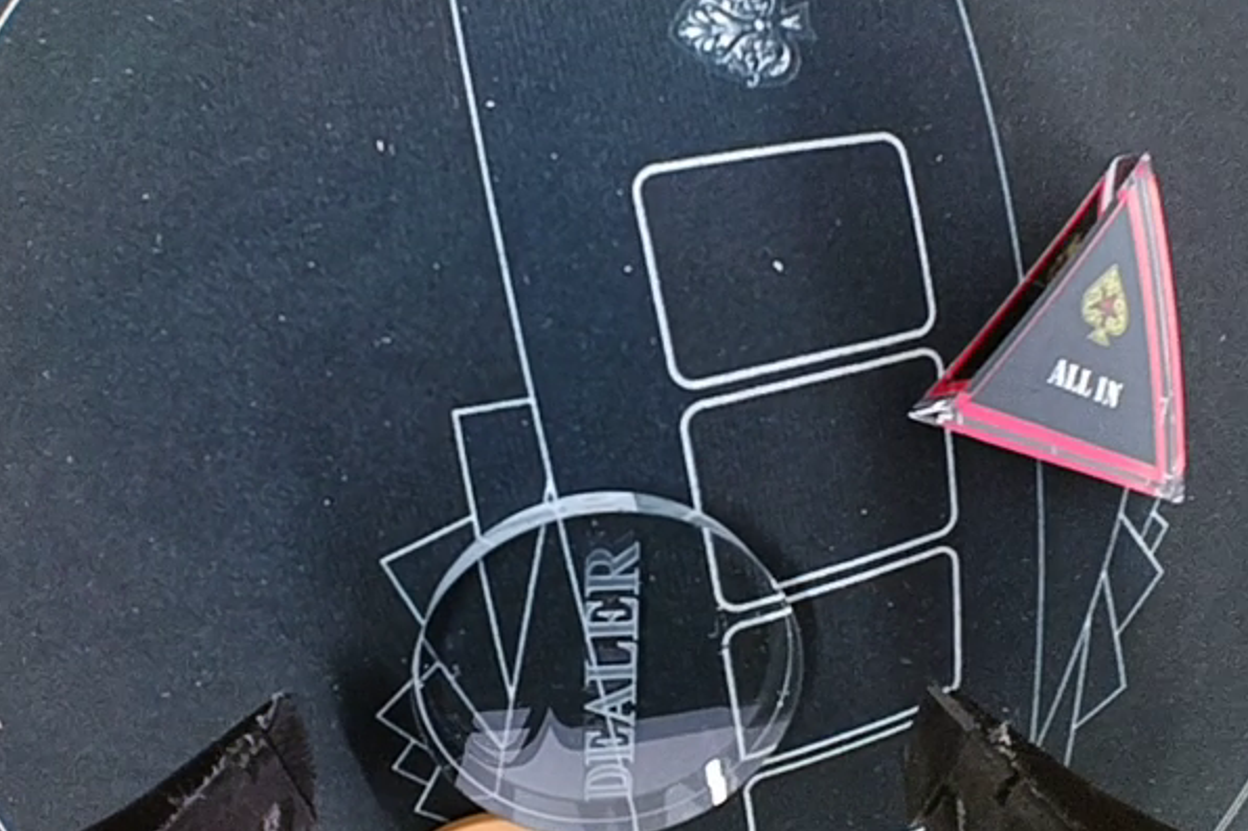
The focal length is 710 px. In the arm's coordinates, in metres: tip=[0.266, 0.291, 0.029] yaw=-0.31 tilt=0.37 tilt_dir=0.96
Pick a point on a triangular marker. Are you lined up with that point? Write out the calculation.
Triangular marker: at (1066, 379)
Spot straight below the gripper: (604, 697)
Offset right in the image ≈ 0.082 m
Offset up in the image ≈ 0.050 m
Image right, in the arm's axes = (cos(yaw), sin(yaw)) = (cos(-0.31), sin(-0.31)) = (0.952, -0.305)
Image up, in the arm's axes = (-sin(yaw), cos(yaw)) = (0.305, 0.952)
Move = offset right * image right + offset up * image up = 0.082 * (0.952, -0.305) + 0.050 * (0.305, 0.952) = (0.093, 0.023) m
Target = tip + move = (0.266, 0.291) + (0.093, 0.023) = (0.359, 0.314) m
Length of the move = sqrt(0.093^2 + 0.023^2) = 0.096 m
Lined up (within 0.02 m)? 0.096 >= 0.02, so no
